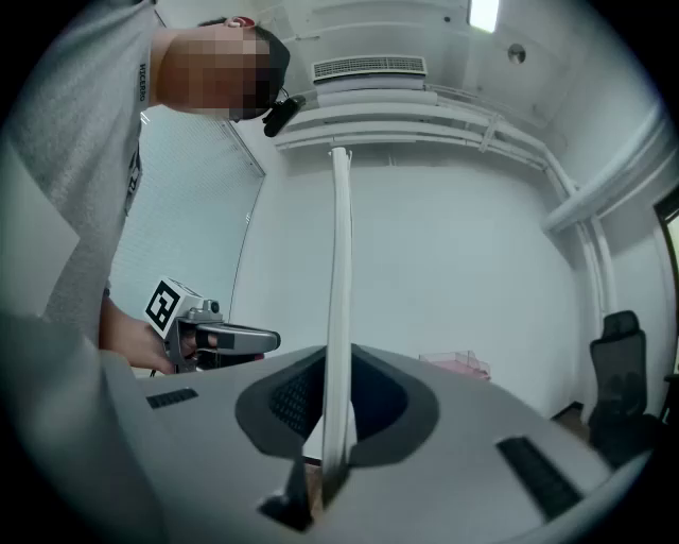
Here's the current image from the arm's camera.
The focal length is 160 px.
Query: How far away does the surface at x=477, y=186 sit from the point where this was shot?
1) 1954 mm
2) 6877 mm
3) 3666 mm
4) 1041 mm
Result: 4
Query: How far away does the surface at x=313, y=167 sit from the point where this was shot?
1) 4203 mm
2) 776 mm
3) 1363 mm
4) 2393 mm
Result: 3
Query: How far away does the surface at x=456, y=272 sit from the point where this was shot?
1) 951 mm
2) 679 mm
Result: 1
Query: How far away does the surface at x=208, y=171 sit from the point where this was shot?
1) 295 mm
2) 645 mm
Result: 2
